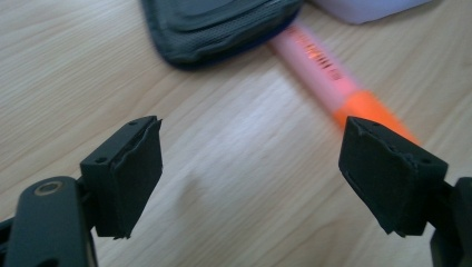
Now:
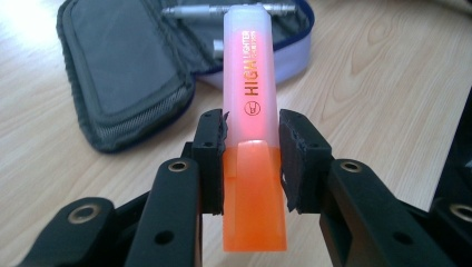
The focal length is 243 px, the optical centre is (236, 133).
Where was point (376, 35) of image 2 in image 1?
out of view
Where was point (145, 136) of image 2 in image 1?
[234, 50]
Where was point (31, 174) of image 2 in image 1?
[89, 80]
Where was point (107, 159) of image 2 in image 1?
[180, 75]
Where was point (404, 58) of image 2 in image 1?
out of view
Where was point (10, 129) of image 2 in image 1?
[64, 26]
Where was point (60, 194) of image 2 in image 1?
[123, 108]
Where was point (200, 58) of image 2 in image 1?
out of view
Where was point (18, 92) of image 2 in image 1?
out of view
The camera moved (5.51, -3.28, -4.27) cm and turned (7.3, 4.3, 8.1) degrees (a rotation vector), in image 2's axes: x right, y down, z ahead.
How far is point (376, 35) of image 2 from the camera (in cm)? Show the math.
In image 1: out of view, so can't triangulate
Depth by eye ≈ 27.9 cm
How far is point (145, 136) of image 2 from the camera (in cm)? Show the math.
In image 1: (234, 50)
Lens distortion: small
With the camera's turn undone = (234, 50) rotated by (-7.3, -4.3, -8.1) degrees = (207, 85)
Parallax in x = 207 − 145 = 62 px
Pixels from centre = 207 − 236 = -29 px
Depth = (focal length × move right − pixels from centre × move ahead) / parallax = (243 × 5.51 − (-29) × (-4.27)) / 62 = (1338.93 − 123.83) / 62 = 1215.1 / 62 = 19.6 cm
